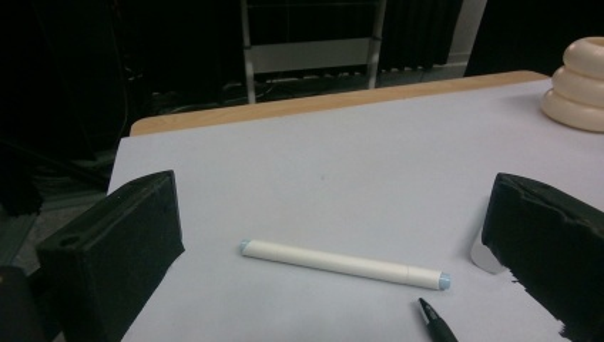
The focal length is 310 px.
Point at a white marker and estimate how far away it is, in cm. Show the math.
Position in the image: (391, 272)
Edge pixels: (242, 247), (450, 282)
Size in pixels = sqrt((450 - 242)^2 + (282 - 247)^2) = 211 px
Real size: about 14.6 cm
Distance from the camera = focal length * real size / size in pixels = 310 * 14.6 / 211 = 21.5 cm
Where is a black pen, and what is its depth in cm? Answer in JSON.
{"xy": [435, 329], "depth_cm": 18.0}
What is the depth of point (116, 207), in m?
0.067
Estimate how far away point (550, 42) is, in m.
1.065
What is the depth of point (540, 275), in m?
0.070
